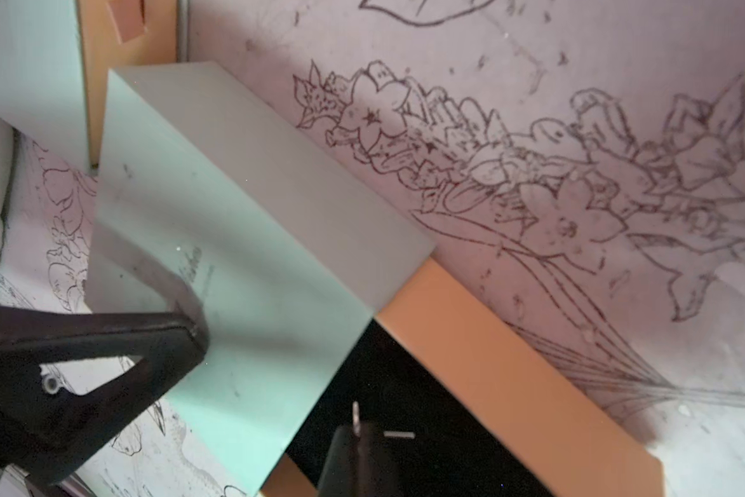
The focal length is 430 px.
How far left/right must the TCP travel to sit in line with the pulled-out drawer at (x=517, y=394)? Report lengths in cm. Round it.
right 3
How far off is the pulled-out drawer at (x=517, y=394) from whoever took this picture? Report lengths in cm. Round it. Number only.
9
